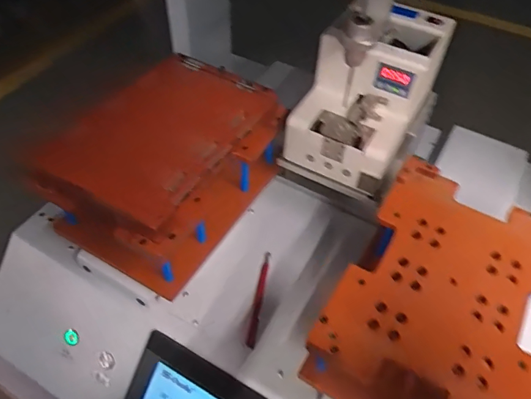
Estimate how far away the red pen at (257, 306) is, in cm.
58.2
